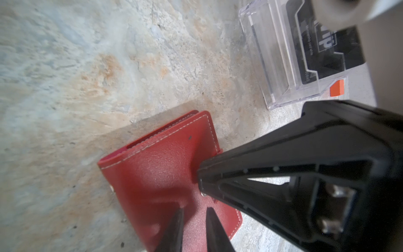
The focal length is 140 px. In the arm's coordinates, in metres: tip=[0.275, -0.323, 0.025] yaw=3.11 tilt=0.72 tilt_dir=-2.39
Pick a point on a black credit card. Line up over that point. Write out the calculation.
Black credit card: at (346, 51)
Going straight down, the gripper lands at: (181, 205)
Gap right in the image ≈ 0.154 m
Gap up in the image ≈ 0.129 m
Image right, in the arm's axes = (cos(yaw), sin(yaw)) = (cos(3.11), sin(3.11)) = (-1.000, 0.032)
Image up, in the arm's axes = (-sin(yaw), cos(yaw)) = (-0.032, -1.000)
Move = gap right · image right + gap up · image up = 0.154 · (-1.000, 0.032) + 0.129 · (-0.032, -1.000) = (-0.158, -0.124) m
New position = tip + move = (0.275, -0.323) + (-0.158, -0.124) = (0.117, -0.447) m
Length of the move = √((-0.158)² + (-0.124)²) = 0.201 m
Lined up already (within 0.02 m)? 0.201 ≥ 0.02, so no
